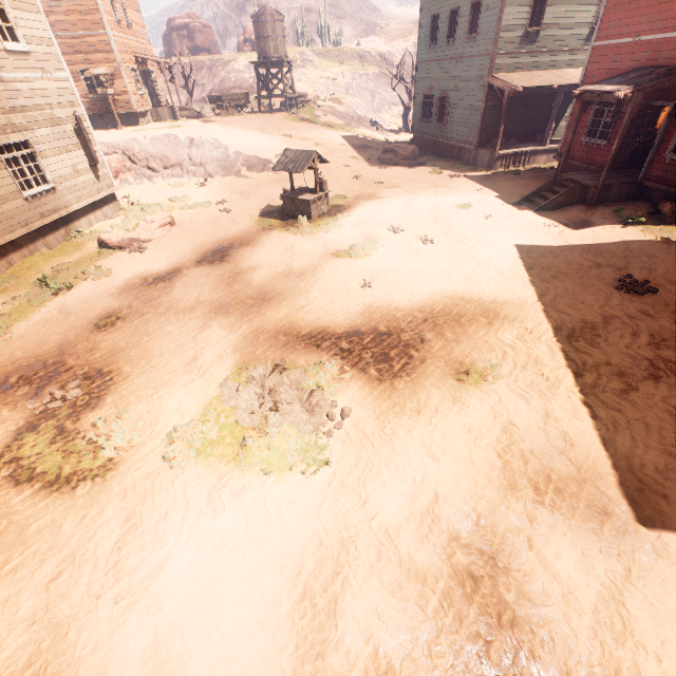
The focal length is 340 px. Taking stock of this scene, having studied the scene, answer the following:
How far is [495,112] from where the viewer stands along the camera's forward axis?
717 inches

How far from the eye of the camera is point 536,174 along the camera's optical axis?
1706 centimetres

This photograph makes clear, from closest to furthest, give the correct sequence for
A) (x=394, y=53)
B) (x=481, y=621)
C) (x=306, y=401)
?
(x=481, y=621)
(x=306, y=401)
(x=394, y=53)

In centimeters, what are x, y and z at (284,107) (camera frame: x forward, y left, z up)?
(3328, 525, 2272)

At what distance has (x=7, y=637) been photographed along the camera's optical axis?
351 cm

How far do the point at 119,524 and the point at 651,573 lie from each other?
6272 millimetres

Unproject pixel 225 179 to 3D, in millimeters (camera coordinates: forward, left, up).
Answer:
(19375, 6448, 9112)

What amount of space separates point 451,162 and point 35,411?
74.6ft

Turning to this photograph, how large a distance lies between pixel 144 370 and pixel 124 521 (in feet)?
10.3

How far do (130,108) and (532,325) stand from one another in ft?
95.4

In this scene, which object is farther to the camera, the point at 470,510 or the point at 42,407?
the point at 42,407

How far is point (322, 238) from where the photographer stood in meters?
11.8

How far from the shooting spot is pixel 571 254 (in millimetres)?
9789

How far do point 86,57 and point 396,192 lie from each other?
22.5 metres

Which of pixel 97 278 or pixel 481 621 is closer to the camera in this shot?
pixel 481 621

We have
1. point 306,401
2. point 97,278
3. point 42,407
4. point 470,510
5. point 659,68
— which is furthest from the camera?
point 659,68

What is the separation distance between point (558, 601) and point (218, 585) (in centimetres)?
364

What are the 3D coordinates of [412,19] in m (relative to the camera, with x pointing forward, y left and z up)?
(62.16, -13.69, 58.56)

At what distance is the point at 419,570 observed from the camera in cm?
380

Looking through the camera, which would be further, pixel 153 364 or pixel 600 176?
pixel 600 176

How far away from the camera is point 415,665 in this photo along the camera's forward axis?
3.20 metres

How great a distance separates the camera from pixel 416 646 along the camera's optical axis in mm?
3297

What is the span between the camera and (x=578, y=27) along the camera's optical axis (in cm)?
1698
